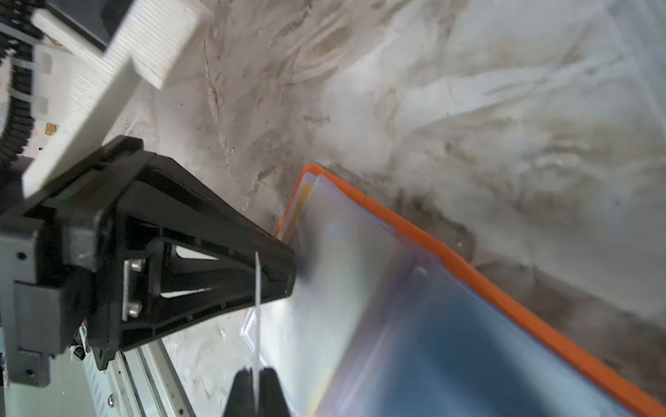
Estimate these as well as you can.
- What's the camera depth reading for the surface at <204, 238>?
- About 14 cm.
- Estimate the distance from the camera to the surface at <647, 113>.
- About 12 cm.
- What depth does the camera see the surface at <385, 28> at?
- About 16 cm.
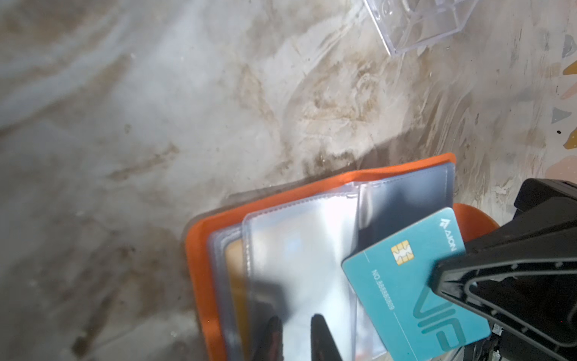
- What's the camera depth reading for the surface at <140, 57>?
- About 7 cm.
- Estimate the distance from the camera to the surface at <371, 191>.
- About 12 cm.
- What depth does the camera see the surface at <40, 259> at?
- About 6 cm.
